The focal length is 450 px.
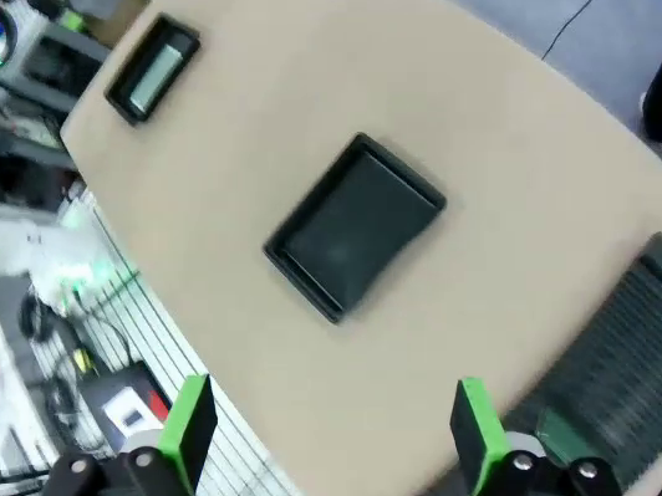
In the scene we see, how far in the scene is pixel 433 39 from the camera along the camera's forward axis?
0.524 metres

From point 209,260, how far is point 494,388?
1.345ft

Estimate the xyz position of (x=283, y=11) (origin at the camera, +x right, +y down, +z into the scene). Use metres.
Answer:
(-0.073, -0.365, 0.618)

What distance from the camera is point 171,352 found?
0.790 m

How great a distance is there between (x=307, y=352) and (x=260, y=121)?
1.062ft

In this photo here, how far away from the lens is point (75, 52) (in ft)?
6.522

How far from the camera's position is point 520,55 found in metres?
0.480

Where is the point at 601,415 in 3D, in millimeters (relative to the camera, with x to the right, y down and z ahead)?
(288, 176, 387)

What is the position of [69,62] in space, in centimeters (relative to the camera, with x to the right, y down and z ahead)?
(-143.6, -103.5, 200.7)

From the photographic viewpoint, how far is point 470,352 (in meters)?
0.469

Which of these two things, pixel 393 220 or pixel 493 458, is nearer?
pixel 493 458

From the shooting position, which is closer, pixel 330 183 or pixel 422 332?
pixel 422 332

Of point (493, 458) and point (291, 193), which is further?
point (291, 193)

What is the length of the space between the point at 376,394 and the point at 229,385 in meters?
0.206

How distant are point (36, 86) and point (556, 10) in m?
2.030

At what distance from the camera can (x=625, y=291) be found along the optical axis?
0.394 m

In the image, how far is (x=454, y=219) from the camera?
0.493 metres

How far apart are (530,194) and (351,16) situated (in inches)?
13.68

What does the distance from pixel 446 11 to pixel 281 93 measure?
0.254m

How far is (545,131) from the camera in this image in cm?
46.2

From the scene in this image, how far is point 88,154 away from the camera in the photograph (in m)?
0.751

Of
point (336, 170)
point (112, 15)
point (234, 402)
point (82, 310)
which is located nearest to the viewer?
point (336, 170)

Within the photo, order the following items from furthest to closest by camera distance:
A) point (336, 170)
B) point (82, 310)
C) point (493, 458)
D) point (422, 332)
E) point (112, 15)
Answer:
point (112, 15), point (82, 310), point (336, 170), point (422, 332), point (493, 458)
